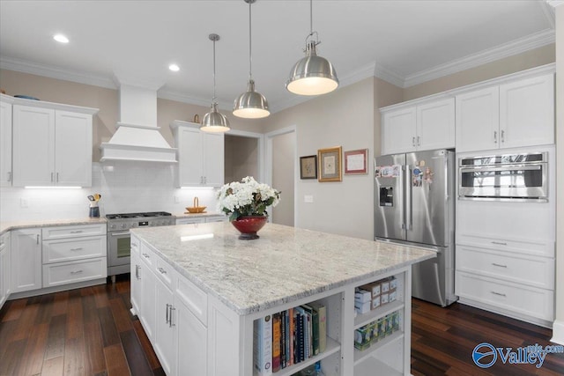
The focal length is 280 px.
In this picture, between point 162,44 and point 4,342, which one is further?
point 162,44

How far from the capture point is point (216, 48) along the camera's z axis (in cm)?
329

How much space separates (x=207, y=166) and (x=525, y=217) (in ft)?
14.0

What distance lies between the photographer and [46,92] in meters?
3.80

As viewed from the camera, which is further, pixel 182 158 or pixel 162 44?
pixel 182 158

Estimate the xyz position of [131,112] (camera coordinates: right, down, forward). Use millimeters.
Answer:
(-2235, -1127, 4203)

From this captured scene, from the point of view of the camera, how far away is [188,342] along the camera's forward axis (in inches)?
58.3

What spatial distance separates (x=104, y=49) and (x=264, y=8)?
2058 millimetres

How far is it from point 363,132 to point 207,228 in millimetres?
2454

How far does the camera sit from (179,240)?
2.16 metres

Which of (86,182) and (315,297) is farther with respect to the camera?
(86,182)

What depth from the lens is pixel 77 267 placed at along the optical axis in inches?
139

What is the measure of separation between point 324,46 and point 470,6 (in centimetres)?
139

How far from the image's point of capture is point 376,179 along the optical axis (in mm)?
3666

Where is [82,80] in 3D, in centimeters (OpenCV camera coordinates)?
(-283, -153, 401)

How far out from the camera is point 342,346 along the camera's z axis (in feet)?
4.42

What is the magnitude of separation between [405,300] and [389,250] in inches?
12.2

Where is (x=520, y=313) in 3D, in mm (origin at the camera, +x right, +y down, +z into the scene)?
(2267, 1198, 2688)

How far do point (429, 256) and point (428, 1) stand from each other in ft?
7.28

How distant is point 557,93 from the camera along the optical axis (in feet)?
7.62

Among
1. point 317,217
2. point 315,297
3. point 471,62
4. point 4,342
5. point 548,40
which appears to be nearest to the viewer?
point 315,297

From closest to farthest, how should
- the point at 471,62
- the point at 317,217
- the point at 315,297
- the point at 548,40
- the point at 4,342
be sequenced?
the point at 315,297, the point at 4,342, the point at 548,40, the point at 471,62, the point at 317,217

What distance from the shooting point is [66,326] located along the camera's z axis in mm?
2619
